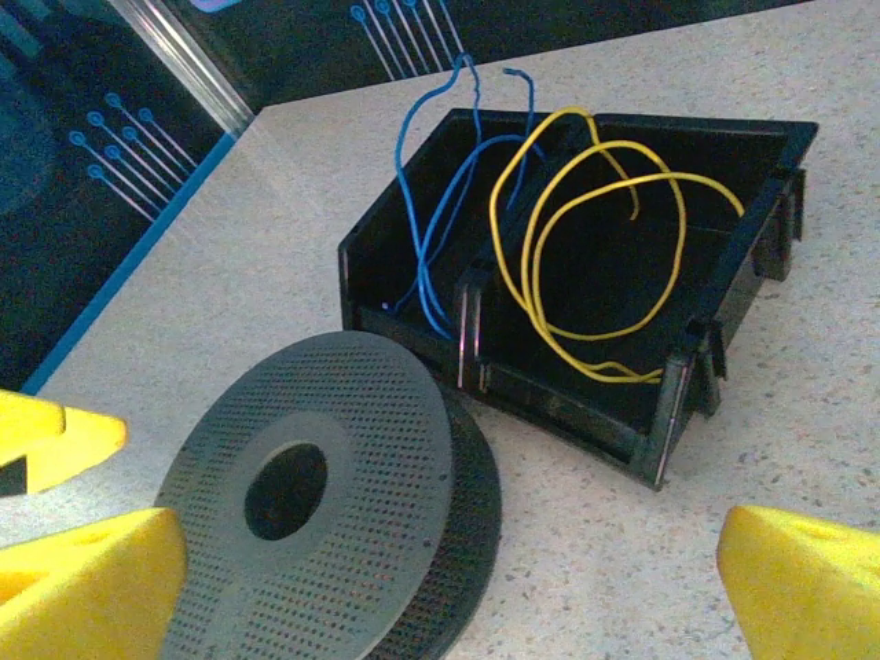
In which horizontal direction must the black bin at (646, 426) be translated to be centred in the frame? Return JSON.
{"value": "left"}
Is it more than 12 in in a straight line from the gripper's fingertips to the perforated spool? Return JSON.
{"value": false}
